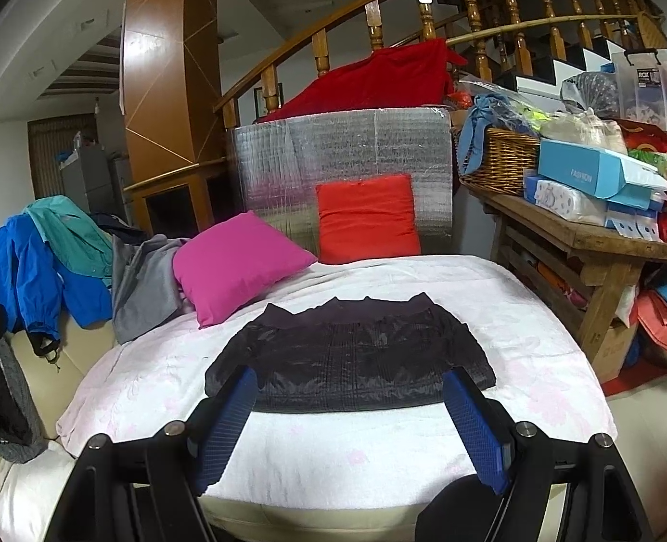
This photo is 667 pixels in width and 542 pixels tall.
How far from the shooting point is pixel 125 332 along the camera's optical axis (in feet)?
2.417

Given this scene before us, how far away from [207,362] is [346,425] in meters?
0.368

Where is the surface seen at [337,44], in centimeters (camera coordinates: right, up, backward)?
(1.3, 321.6, -328.7)

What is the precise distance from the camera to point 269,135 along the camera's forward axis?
118.9cm

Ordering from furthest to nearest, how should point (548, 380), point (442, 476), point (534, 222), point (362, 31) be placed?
1. point (362, 31)
2. point (534, 222)
3. point (548, 380)
4. point (442, 476)

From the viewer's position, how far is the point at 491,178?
823 mm

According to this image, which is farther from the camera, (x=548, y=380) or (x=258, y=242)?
(x=258, y=242)

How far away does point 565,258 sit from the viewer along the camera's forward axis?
31.70 inches

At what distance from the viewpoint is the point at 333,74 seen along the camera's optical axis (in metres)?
1.076

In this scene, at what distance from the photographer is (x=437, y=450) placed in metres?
0.371

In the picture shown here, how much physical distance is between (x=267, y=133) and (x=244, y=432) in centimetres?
116.1

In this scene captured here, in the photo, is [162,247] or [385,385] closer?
[385,385]

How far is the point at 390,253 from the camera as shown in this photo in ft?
3.625

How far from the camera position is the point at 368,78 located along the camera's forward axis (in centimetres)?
105.9

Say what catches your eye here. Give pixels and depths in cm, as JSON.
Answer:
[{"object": "red cushion", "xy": [367, 222], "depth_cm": 115.8}, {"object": "white blanket", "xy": [343, 445], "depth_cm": 40.8}, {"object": "pink cushion", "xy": [237, 266], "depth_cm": 83.2}, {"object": "wooden bench", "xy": [597, 238], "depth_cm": 45.0}, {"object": "wicker basket", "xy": [501, 160], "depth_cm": 76.6}, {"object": "silver foil panel", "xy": [343, 149], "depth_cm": 120.6}]

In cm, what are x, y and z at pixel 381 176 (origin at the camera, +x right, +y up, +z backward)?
(20.7, 41.2, -123.2)

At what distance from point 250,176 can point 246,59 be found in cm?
378.0

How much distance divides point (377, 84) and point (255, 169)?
2.164 feet
